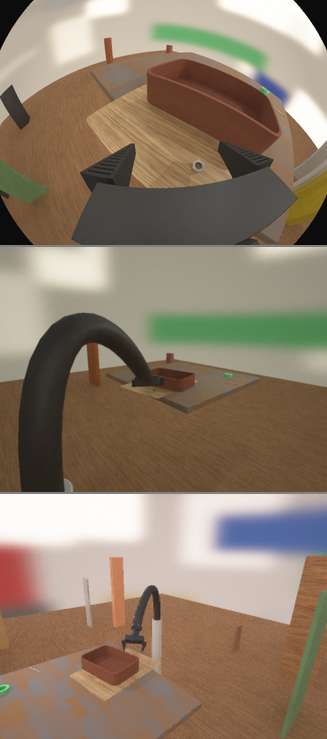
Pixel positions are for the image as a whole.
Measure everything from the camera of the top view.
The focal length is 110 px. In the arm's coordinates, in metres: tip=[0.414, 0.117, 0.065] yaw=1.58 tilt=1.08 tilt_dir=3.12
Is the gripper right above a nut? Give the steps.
Nut: pixel (200, 164)
Spot straight below the gripper: (175, 160)
Gap right in the image ≈ 0.033 m
Gap up in the image ≈ -0.010 m
Image right, in the arm's axes = (cos(yaw), sin(yaw)) = (cos(1.58), sin(1.58)) = (-0.009, 1.000)
Image up, in the arm's axes = (-sin(yaw), cos(yaw)) = (-1.000, -0.009)
Move = gap right × image right + gap up × image up = 0.033 × (-0.009, 1.000) + (-0.010) × (-1.000, -0.009) = (0.010, 0.033) m
Target = tip + move = (0.414, 0.117) + (0.010, 0.033) = (0.424, 0.150) m
Length of the move = √(0.010² + 0.033²) = 0.034 m
Lined up (within 0.02 m)? 0.034 ≥ 0.02, so no
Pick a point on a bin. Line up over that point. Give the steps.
Bin: pixel (212, 109)
Spot straight below the gripper: (175, 160)
Gap right in the image ≈ 0.052 m
Gap up in the image ≈ 0.053 m
Image right, in the arm's axes = (cos(yaw), sin(yaw)) = (cos(1.58), sin(1.58)) = (-0.009, 1.000)
Image up, in the arm's axes = (-sin(yaw), cos(yaw)) = (-1.000, -0.009)
Move = gap right × image right + gap up × image up = 0.052 × (-0.009, 1.000) + 0.053 × (-1.000, -0.009) = (-0.053, 0.052) m
Target = tip + move = (0.414, 0.117) + (-0.053, 0.052) = (0.361, 0.169) m
Length of the move = √((-0.053)² + 0.052²) = 0.074 m
Lined up already (within 0.02 m)? 0.074 ≥ 0.02, so no
